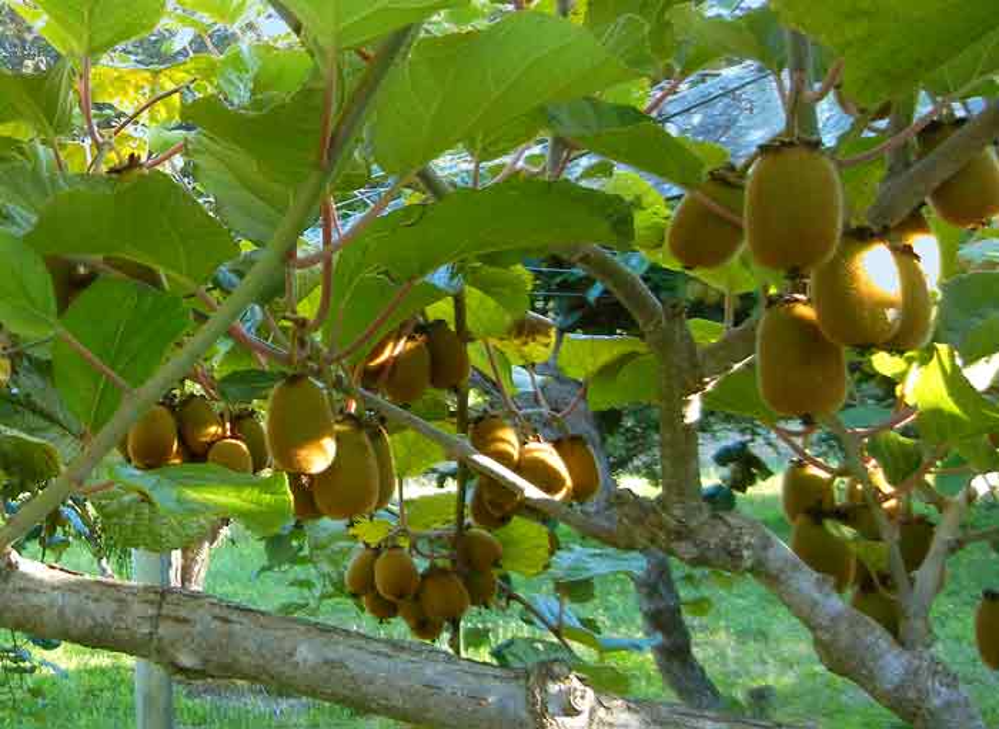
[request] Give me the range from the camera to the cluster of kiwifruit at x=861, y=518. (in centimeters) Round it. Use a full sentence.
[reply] The cluster of kiwifruit at x=861, y=518 is at a depth of 130 cm.
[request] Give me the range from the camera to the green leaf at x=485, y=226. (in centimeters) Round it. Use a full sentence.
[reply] The green leaf at x=485, y=226 is at a depth of 98 cm.
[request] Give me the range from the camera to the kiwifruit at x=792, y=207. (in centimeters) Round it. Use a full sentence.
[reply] The kiwifruit at x=792, y=207 is at a depth of 97 cm.
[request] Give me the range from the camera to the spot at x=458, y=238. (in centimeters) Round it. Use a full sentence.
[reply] The spot at x=458, y=238 is at a depth of 100 cm.
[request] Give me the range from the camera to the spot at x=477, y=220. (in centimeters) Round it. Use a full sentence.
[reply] The spot at x=477, y=220 is at a depth of 97 cm.
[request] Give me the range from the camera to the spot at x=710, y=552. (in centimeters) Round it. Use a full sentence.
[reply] The spot at x=710, y=552 is at a depth of 113 cm.
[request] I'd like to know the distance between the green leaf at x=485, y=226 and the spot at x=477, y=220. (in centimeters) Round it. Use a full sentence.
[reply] The estimated distance from the spot at x=477, y=220 to the green leaf at x=485, y=226 is 1 cm.
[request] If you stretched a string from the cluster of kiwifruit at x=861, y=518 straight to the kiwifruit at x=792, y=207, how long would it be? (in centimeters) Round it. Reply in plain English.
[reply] Straight-line distance, the cluster of kiwifruit at x=861, y=518 to the kiwifruit at x=792, y=207: 40 cm.
